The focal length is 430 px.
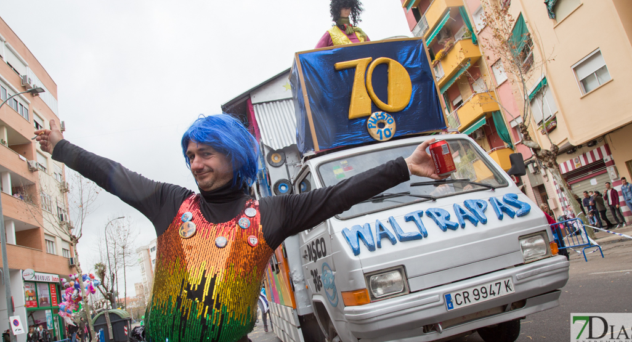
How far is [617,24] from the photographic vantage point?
13734 mm

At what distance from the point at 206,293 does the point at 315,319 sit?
3543 mm

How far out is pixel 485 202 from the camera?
3.67 meters

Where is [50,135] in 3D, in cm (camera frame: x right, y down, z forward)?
(-122, -16, 199)

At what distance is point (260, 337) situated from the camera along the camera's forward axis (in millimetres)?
10404

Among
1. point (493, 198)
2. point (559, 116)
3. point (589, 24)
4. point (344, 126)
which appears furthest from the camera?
point (559, 116)

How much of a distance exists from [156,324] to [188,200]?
0.52 metres

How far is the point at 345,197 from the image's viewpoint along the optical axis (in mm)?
1871

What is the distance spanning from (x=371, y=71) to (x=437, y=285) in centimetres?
301

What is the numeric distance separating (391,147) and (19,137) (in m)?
29.3

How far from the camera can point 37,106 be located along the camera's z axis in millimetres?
30662

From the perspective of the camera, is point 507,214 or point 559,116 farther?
point 559,116

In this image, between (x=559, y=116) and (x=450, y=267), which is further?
(x=559, y=116)

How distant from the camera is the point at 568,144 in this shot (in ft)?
60.0

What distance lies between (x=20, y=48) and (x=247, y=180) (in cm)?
3489

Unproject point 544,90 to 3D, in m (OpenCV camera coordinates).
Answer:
(9.62, -3.40, 18.33)

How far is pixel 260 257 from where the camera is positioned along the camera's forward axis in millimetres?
1824

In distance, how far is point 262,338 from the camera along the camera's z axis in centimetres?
1021

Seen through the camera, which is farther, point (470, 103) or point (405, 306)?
point (470, 103)

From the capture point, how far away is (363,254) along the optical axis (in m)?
3.28

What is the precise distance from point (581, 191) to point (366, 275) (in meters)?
19.4

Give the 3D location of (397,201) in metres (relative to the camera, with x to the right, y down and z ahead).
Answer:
(0.73, 0.27, 3.88)

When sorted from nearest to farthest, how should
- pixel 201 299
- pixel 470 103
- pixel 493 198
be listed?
pixel 201 299 < pixel 493 198 < pixel 470 103
